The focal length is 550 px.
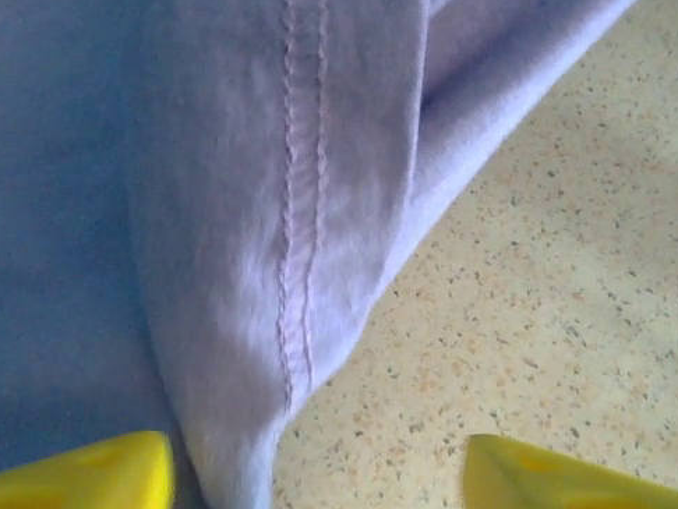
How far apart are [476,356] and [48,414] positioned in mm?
151

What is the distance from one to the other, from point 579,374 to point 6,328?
0.212 m

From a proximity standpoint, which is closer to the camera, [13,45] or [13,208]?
[13,208]

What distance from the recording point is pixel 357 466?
183 mm

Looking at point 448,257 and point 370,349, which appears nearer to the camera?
point 370,349

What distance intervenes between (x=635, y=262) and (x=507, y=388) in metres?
0.094

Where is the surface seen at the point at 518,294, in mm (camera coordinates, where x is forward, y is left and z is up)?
(229, -74, -17)

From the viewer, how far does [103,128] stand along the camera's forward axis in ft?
0.678

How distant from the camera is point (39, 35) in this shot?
0.213 metres

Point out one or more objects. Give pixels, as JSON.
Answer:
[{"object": "t-shirt", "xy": [265, 292]}]

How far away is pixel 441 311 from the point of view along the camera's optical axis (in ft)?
0.709

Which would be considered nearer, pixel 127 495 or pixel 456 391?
pixel 127 495

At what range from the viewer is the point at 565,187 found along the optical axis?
26.0 centimetres

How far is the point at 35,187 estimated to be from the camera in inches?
7.53

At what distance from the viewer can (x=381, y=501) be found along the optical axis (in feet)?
0.593

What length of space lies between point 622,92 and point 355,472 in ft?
0.809

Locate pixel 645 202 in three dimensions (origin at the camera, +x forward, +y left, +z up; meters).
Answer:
(0.270, -0.147, 0.025)

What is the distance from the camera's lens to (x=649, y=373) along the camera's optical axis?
0.753ft
